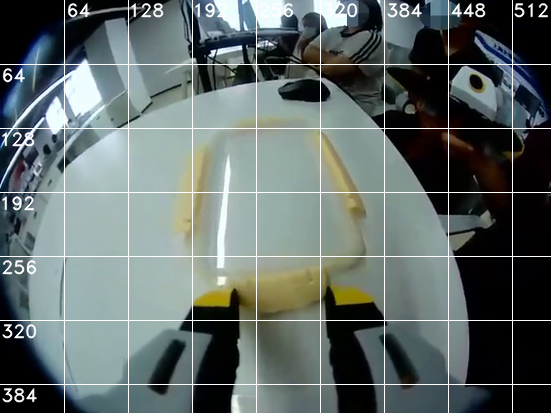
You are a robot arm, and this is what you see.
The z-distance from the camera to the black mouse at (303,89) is 28.0 cm.
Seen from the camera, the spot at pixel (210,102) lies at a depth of 33.5 cm.
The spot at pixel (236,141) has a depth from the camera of 23.2 cm.
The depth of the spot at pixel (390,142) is 21.6 cm.
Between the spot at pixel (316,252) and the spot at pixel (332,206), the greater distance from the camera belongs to the spot at pixel (332,206).
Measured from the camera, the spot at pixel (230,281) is 12.9 cm away.
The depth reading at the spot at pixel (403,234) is 13.9 cm.
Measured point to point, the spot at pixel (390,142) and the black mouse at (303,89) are 17.9 cm apart.
